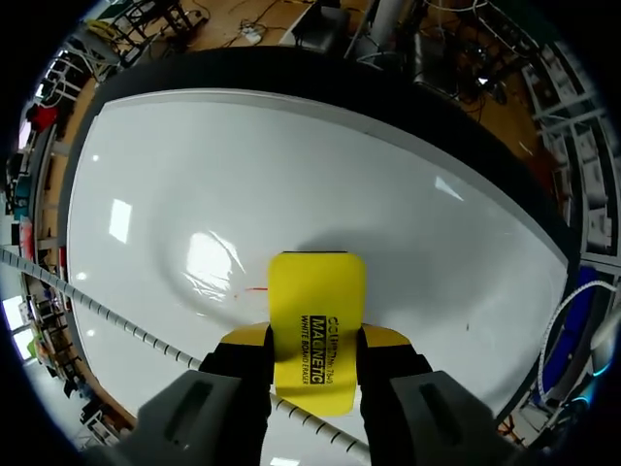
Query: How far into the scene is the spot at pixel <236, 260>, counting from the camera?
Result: approx. 141 millimeters
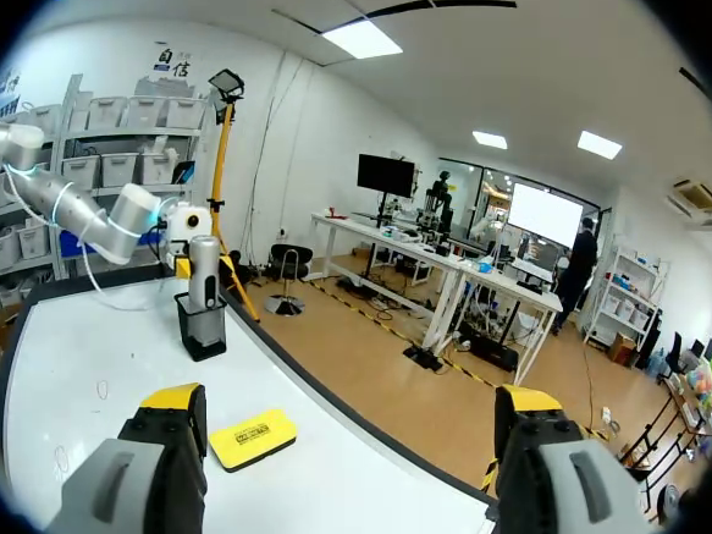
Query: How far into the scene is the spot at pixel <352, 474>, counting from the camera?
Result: approx. 239 millimeters
